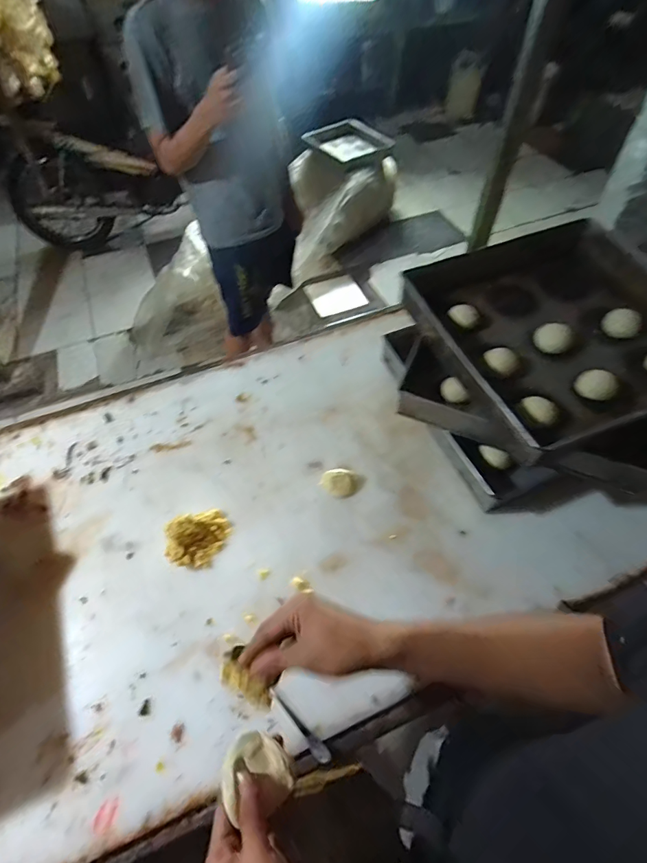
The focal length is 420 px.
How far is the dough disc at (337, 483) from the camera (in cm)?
75.8
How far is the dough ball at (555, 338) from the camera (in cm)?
72.7
